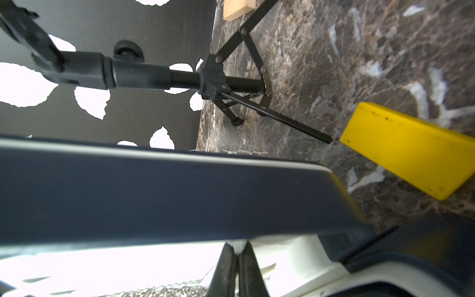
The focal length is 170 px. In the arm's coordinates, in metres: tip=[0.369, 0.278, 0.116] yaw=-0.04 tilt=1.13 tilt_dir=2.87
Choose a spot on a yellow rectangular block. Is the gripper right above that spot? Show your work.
Yellow rectangular block: at (230, 13)
Spot straight below the gripper: (347, 204)
Offset right in the image ≈ -0.199 m
Offset up in the image ≈ 0.200 m
Image right, in the arm's axes = (cos(yaw), sin(yaw)) = (cos(-0.04), sin(-0.04)) = (0.999, -0.040)
Image up, in the arm's axes = (-sin(yaw), cos(yaw)) = (0.040, 0.999)
Move = offset right × image right + offset up × image up = -0.199 × (0.999, -0.040) + 0.200 × (0.040, 0.999) = (-0.191, 0.208) m
Goal = tip + move = (0.369, 0.278) + (-0.191, 0.208) = (0.178, 0.486) m
Length of the move = √((-0.191)² + 0.208²) = 0.282 m
Lined up (within 0.02 m)? 0.282 ≥ 0.02, so no
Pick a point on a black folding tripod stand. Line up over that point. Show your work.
Black folding tripod stand: at (86, 69)
Spot straight below the gripper: (347, 204)
Offset right in the image ≈ -0.077 m
Offset up in the image ≈ 0.094 m
Image right, in the arm's axes = (cos(yaw), sin(yaw)) = (cos(-0.04), sin(-0.04)) = (0.999, -0.040)
Image up, in the arm's axes = (-sin(yaw), cos(yaw)) = (0.040, 0.999)
Move = offset right × image right + offset up × image up = -0.077 × (0.999, -0.040) + 0.094 × (0.040, 0.999) = (-0.073, 0.097) m
Goal = tip + move = (0.369, 0.278) + (-0.073, 0.097) = (0.296, 0.375) m
Length of the move = √((-0.073)² + 0.097²) = 0.121 m
Lined up already (within 0.02 m)? 0.121 ≥ 0.02, so no
